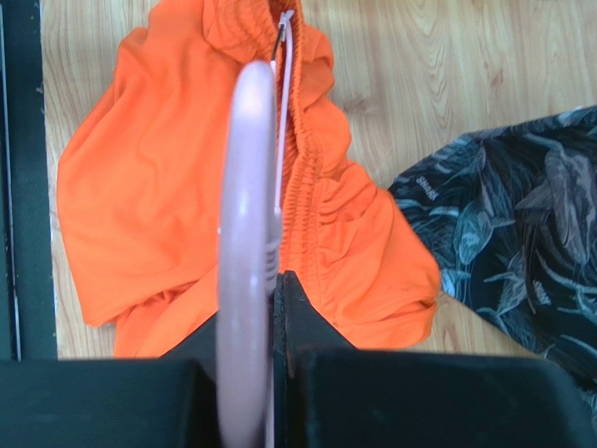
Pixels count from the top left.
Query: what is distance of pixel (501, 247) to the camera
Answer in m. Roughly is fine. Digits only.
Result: 0.41
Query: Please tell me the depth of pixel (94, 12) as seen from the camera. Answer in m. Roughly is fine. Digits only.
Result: 0.36
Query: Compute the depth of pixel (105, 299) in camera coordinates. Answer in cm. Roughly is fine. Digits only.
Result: 30
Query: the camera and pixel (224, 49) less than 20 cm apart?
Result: no
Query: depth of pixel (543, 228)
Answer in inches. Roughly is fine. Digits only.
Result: 14
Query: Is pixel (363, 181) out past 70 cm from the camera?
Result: no
